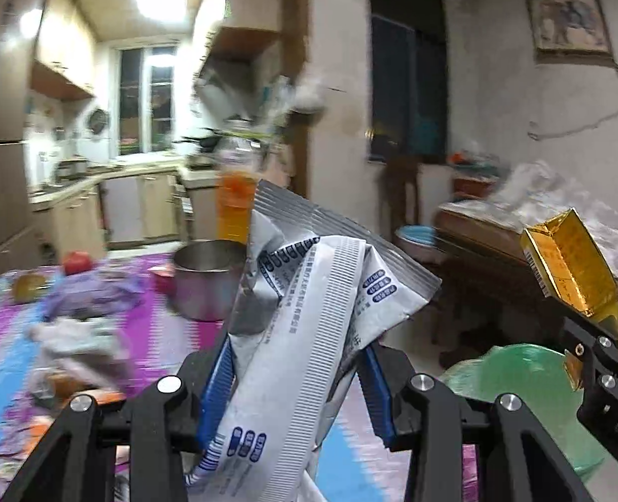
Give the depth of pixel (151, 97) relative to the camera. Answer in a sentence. I'd say 2.78 meters.
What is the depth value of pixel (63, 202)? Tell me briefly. Maybe 1.36 meters.
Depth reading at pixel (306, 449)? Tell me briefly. Looks like 0.07 meters.
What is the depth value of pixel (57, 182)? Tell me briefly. 2.08 meters, roughly.
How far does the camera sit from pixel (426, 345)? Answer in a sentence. I'd say 1.50 meters.
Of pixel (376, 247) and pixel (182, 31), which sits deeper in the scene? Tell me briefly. Looks like pixel (182, 31).
